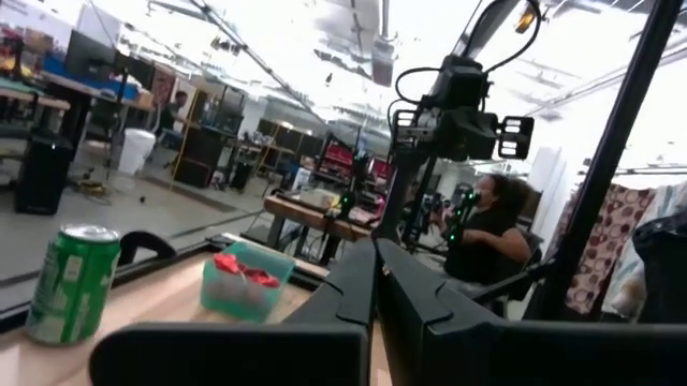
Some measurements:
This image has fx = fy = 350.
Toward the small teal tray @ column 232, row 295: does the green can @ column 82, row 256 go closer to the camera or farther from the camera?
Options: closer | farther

farther

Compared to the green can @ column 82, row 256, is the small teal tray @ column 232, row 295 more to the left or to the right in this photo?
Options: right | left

right

